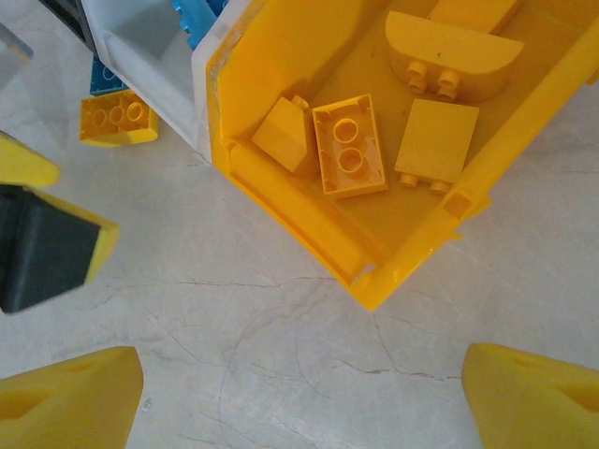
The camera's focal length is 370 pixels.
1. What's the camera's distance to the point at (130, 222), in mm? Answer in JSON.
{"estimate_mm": 268}
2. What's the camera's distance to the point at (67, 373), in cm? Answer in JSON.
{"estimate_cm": 7.5}
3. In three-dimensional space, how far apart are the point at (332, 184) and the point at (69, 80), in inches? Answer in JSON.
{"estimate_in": 10.0}
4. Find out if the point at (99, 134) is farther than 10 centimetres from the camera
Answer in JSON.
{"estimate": true}
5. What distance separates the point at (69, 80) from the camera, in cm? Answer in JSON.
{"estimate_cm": 30.4}
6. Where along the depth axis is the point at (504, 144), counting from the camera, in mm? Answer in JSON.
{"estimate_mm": 118}
